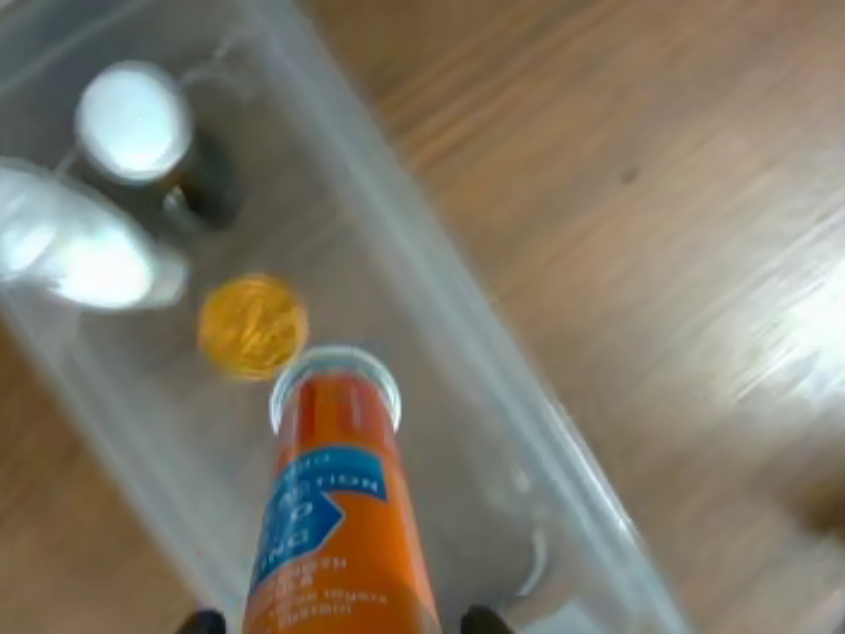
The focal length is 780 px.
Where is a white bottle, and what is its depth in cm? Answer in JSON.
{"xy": [51, 236], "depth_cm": 22.5}
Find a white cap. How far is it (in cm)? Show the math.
Location: (147, 128)
Endpoints: (94, 163), (174, 84)
Apparent size = sqrt((174 - 94)^2 + (163 - 84)^2) = 112 px
Physical size ≈ 3.4 cm
Depth = focal length * physical size / apparent size = 780 * 3.4 / 112 = 23.7 cm
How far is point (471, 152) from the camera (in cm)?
35.3
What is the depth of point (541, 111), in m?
0.35
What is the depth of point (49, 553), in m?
0.35
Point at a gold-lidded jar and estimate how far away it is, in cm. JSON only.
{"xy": [250, 323], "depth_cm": 29.8}
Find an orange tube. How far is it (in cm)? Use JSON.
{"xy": [332, 541], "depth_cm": 10.6}
